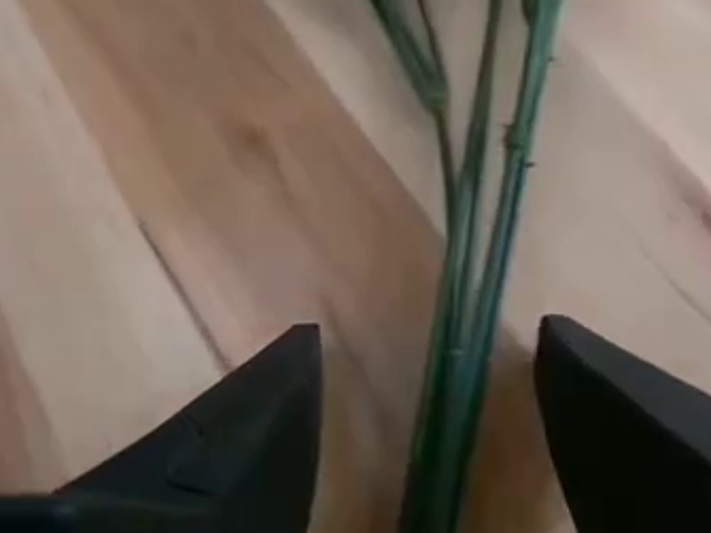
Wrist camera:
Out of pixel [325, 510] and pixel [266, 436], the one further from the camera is pixel [325, 510].
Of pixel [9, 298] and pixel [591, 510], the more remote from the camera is pixel [9, 298].
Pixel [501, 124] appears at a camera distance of 5 inches.
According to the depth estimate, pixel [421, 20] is 5 inches from the camera.
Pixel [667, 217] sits 5 inches from the camera.
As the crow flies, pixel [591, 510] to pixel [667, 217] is 2 inches.
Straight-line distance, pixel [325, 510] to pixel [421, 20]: 4 inches.
